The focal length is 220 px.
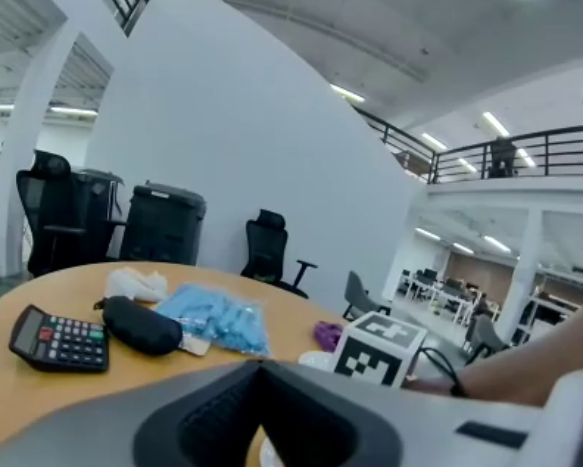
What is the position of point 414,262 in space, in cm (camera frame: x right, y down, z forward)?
(327.3, 73.7, 560.1)

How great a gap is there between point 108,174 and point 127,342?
189.4cm

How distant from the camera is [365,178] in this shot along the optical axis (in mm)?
2694

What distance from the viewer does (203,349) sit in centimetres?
35.6

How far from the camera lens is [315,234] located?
254.0cm

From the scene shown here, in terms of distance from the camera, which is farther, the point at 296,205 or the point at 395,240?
the point at 395,240

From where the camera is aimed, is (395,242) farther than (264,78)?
Yes

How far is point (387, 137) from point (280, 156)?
278.8 centimetres

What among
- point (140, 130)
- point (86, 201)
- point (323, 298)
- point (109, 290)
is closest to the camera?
point (109, 290)

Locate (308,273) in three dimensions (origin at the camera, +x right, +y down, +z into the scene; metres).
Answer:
(0.200, 0.458, 2.552)

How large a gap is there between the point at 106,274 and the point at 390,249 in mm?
3064

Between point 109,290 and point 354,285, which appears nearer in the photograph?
point 109,290

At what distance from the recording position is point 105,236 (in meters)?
1.401

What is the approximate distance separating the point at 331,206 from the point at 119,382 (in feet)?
8.252

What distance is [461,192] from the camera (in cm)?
356.6

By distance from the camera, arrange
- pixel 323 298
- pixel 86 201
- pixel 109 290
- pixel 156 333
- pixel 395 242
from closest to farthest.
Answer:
pixel 156 333 < pixel 109 290 < pixel 86 201 < pixel 323 298 < pixel 395 242

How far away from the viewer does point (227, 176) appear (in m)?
2.174

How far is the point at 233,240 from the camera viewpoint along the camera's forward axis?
7.367 ft

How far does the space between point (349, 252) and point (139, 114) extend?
283.7 cm

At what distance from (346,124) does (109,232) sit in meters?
2.679

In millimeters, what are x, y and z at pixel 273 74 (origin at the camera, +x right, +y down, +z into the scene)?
(-161, -1769, 2204)

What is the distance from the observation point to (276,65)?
7.222 ft

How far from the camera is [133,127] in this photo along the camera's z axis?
6.074 feet
